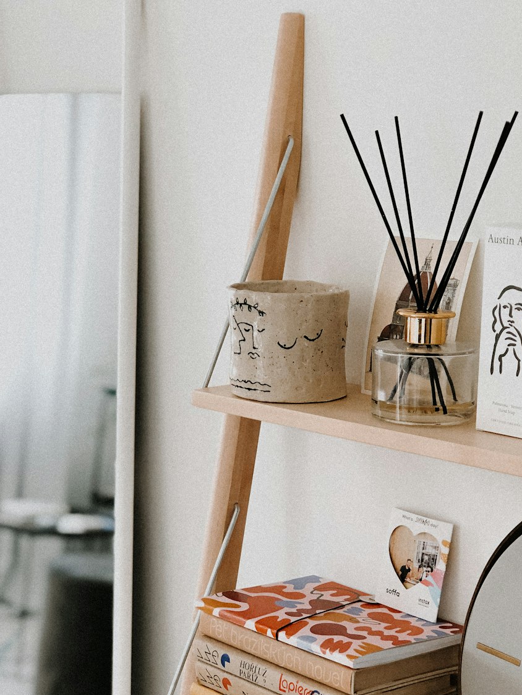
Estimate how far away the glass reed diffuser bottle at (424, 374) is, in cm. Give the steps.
Endpoints: (424, 312), (424, 425)
True span ~ 9.4 cm
Span in the image = 425 - 312 = 113 px
Focal length ~ 1840 px
Depth = focal length * true span / span in the image = 1840 * 9.4 / 113 = 153.1 cm
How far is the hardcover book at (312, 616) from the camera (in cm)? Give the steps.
Endpoints: (198, 603), (459, 639)
True span ~ 23.4 cm
Span in the image = sqrt((459 - 198)**2 + (639 - 603)**2) = 263 px
Depth = focal length * true span / span in the image = 1840 * 23.4 / 263 = 163.7 cm
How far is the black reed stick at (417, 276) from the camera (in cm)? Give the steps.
Endpoints: (377, 131), (421, 307)
True span ~ 15.4 cm
Span in the image = sqrt((421 - 377)**2 + (307 - 131)**2) = 181 px
Depth = focal length * true span / span in the image = 1840 * 15.4 / 181 = 156.6 cm
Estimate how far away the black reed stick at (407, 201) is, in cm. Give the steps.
Endpoints: (396, 117), (422, 308)
True span ~ 16.3 cm
Span in the image = sqrt((422 - 396)**2 + (308 - 117)**2) = 193 px
Depth = focal length * true span / span in the image = 1840 * 16.3 / 193 = 155.4 cm
